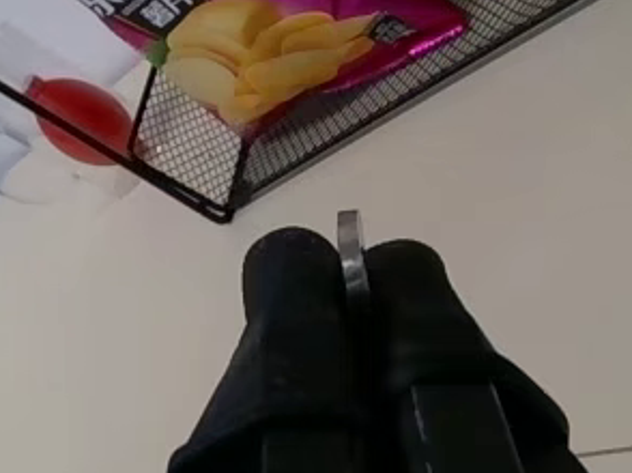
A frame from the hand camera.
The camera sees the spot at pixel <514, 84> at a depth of 317 mm.
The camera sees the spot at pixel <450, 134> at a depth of 332 mm.
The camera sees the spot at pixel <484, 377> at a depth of 72 mm.
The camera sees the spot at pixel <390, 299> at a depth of 85 mm.
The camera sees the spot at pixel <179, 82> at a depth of 383 mm.
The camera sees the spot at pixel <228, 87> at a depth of 374 mm.
